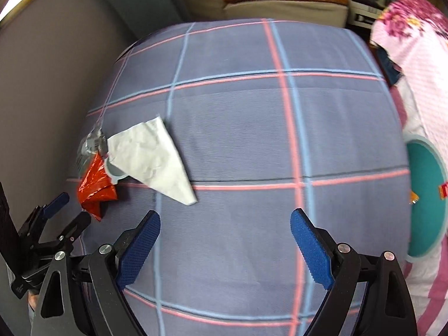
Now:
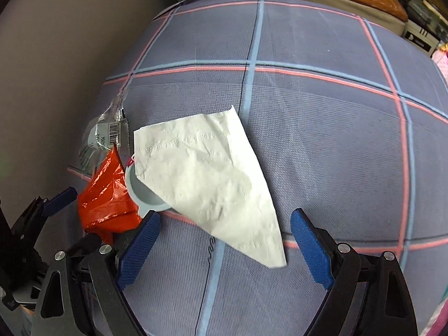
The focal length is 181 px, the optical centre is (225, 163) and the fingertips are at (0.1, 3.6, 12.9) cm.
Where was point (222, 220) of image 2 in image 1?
[154, 177]
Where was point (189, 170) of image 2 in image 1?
[136, 153]
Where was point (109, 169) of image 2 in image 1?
[95, 163]
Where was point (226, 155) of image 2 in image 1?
[155, 142]
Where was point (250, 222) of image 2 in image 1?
[170, 176]
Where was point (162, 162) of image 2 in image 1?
[123, 152]
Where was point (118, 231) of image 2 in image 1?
[103, 200]
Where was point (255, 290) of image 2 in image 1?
[182, 224]
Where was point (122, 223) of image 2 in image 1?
[104, 193]
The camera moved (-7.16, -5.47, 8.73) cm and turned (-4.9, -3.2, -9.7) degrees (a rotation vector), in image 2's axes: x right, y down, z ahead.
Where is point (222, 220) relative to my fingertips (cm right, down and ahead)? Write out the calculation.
In image 1: (154, 177)
Lens distortion: small
Without the rotation = (154, 177) rotated by (4.9, 3.2, 9.7) degrees = (165, 150)
Parallax in y = 150 - 220 = -70 px
Pixels from centre = 150 - 163 = -13 px
Depth = (focal length * move down - pixels from centre * move ahead) / parallax = (181 * (-5.47) - (-13) * 8.73) / (-70) = (-990.07 - (-113.49)) / (-70) = -876.58 / (-70) = 12.5 cm
Right of the camera ≈ -0.2 cm
Down from the camera ≈ 4.1 cm
Offset = (right, down, depth) - fingertips = (-0.2, 4.1, 12.5) - (0.1, 3.6, 12.9) = (-0.3, 0.5, -0.4) cm
Would closing now pinch that exact spot? yes
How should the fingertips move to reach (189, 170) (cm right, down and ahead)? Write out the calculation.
In image 1: (136, 153)
Lens distortion: too large to triangulate
Estimated depth ≈ 13.0 cm
Right of the camera = (x - centre x) * depth / focal length = (189 - 225) * 13.0 / 181 = -2.6 cm
Down from the camera = (y - centre y) * depth / focal length = (170 - 163) * 13.0 / 181 = 0.5 cm
Offset = (right, down, depth) - fingertips = (-2.6, 0.5, 13.0) - (0.1, 3.6, 12.9) = (-2.7, -3.1, 0.1) cm
Would closing now pinch that exact spot? no
